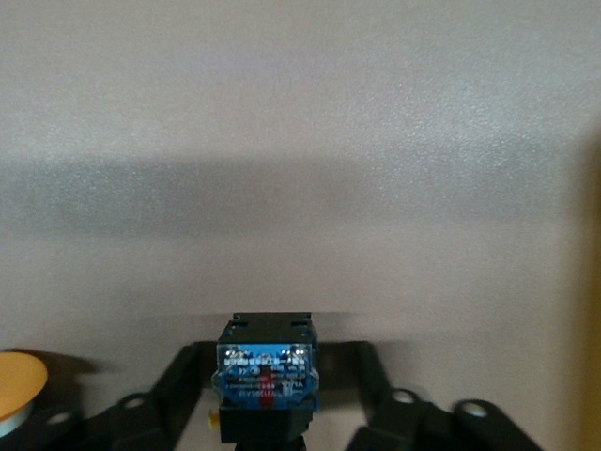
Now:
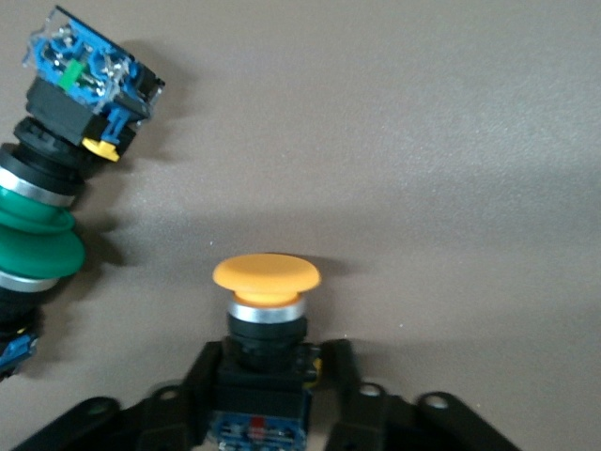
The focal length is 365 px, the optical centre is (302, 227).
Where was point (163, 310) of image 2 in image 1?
out of view
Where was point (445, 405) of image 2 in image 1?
on the gripper
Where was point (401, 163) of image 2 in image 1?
[135, 274]
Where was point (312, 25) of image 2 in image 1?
[44, 128]
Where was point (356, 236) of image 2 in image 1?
[94, 338]
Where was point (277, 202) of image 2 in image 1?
[16, 301]
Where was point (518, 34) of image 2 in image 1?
[246, 160]
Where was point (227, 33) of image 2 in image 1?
out of view
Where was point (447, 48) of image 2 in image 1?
[178, 166]
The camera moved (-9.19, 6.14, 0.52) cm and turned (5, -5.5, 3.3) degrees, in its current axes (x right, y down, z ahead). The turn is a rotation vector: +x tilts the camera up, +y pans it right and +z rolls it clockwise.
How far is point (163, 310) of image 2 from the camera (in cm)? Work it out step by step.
Match in image 1: out of view, so can't triangulate
Depth ≈ 16.1 cm
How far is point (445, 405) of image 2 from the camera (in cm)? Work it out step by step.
Match in image 1: it moves with the camera, so can't triangulate
Depth ≈ 10.3 cm
